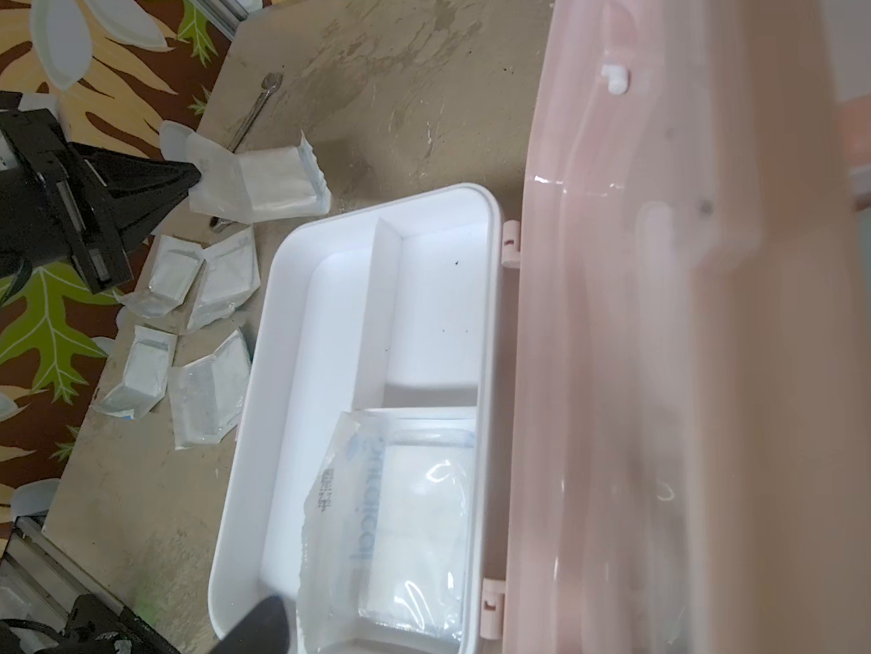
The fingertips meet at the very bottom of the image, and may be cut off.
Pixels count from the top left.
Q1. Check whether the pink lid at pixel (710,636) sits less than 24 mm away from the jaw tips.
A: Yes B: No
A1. B

